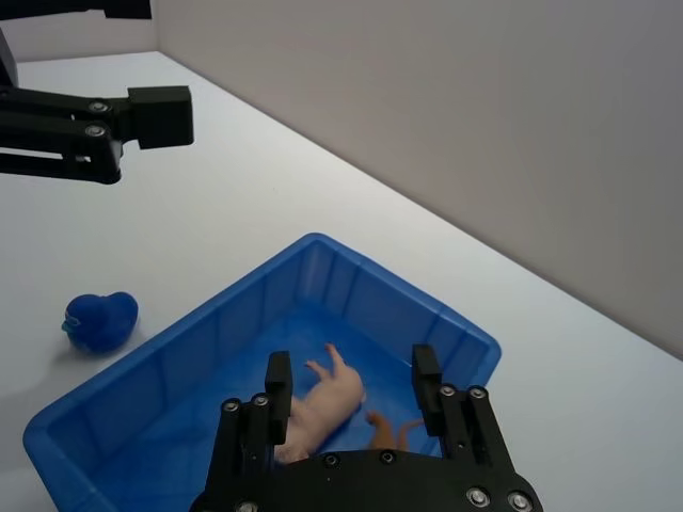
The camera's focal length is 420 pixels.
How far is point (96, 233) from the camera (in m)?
0.41
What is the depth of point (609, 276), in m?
0.45
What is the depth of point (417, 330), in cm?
33.3
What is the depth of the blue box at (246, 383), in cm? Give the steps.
Actual span ≈ 25.4 cm
Endpoints: (44, 483), (427, 294)
Apparent span = √((427 − 44)² + (483 − 294)²) = 427 px
Distance from the camera = focal length × actual span ÷ apparent span = 420 × 25.4 ÷ 427 = 25.0 cm
